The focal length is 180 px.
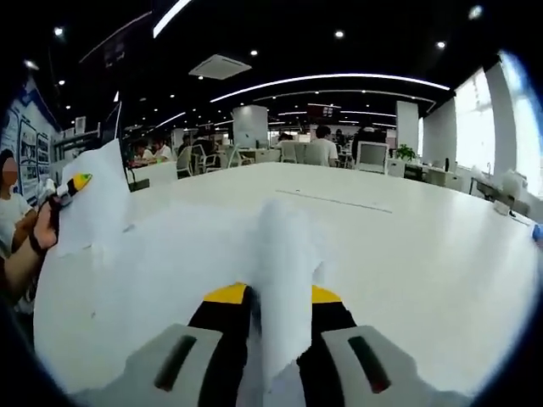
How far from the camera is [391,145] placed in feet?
14.031

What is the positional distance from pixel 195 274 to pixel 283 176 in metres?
0.546

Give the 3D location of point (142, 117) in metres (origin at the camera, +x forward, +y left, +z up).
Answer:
(4.639, 4.663, 3.208)

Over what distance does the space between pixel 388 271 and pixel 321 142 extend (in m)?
2.231

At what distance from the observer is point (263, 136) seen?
17.597ft

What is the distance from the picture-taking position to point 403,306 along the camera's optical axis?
10.9 centimetres

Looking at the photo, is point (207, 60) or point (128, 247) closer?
point (128, 247)

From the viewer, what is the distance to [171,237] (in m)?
0.228

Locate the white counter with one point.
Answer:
(424, 254)

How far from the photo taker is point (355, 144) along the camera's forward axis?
2.047 metres

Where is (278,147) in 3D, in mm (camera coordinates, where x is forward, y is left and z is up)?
(3834, -156, 1287)

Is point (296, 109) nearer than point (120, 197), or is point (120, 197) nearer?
point (120, 197)

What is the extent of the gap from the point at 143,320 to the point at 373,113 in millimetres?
6770

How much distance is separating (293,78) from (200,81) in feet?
7.672

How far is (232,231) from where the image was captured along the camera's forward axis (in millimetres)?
251

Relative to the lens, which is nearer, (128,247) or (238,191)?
(128,247)

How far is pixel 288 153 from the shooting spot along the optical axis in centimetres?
371.3

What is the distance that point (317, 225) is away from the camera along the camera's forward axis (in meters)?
0.273
